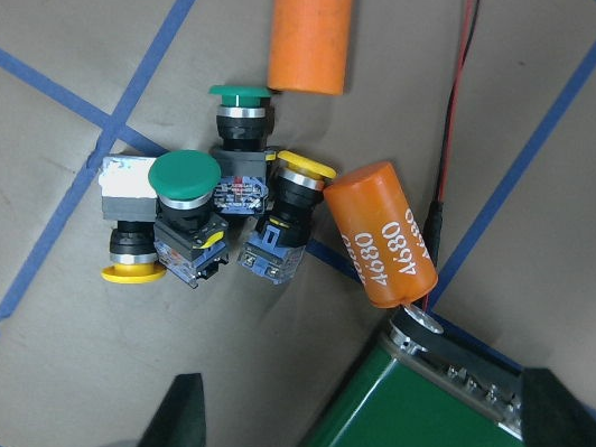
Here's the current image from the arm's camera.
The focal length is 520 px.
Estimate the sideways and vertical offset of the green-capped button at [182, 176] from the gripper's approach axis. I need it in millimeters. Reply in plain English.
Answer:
It's 86 mm left and 54 mm up.
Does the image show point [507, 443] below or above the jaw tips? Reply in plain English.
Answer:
In the image, point [507, 443] is below the jaw tips.
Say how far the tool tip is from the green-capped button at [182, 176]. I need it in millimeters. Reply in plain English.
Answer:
My estimate: 159 mm.
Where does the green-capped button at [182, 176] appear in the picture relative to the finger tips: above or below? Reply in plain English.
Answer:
The green-capped button at [182, 176] appears above the finger tips in the picture.
